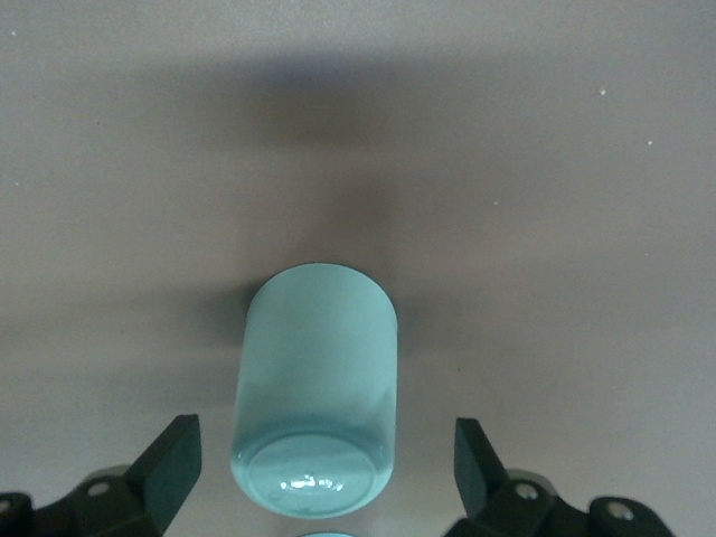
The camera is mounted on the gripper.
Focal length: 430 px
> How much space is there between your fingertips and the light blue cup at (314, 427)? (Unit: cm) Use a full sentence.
Distance from the claw tips to the light blue cup at (314, 427) is estimated at 2.8 cm.
